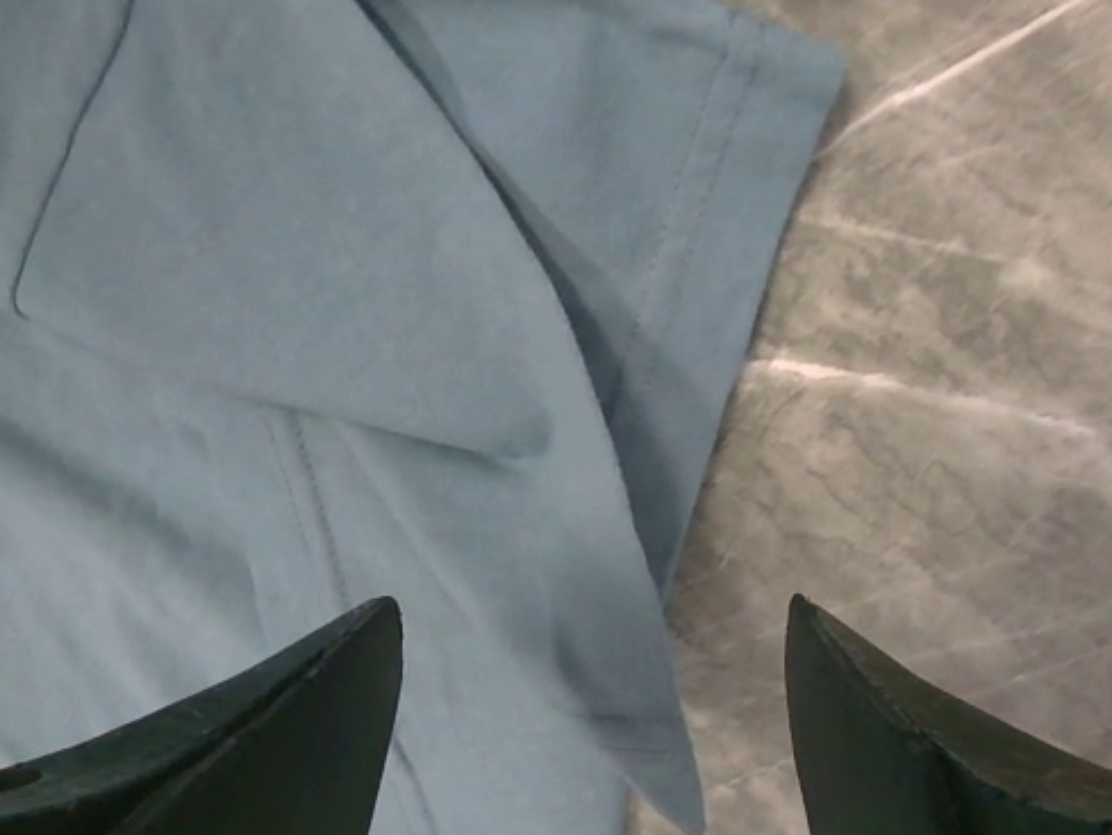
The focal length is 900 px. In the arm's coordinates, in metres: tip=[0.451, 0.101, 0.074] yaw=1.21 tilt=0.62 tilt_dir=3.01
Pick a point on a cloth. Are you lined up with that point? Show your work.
Cloth: pixel (308, 292)
Spot straight below the gripper: (632, 540)
Offset right in the image ≈ -0.078 m
Offset up in the image ≈ 0.052 m
Image right, in the arm's axes = (cos(yaw), sin(yaw)) = (cos(1.21), sin(1.21)) = (0.353, 0.936)
Image up, in the arm's axes = (-sin(yaw), cos(yaw)) = (-0.936, 0.353)
Move = offset right × image right + offset up × image up = -0.078 × (0.353, 0.936) + 0.052 × (-0.936, 0.353) = (-0.076, -0.055) m
Target = tip + move = (0.451, 0.101) + (-0.076, -0.055) = (0.375, 0.046) m
Length of the move = √((-0.076)² + (-0.055)²) = 0.094 m
Lined up (within 0.02 m)? 0.094 ≥ 0.02, so no
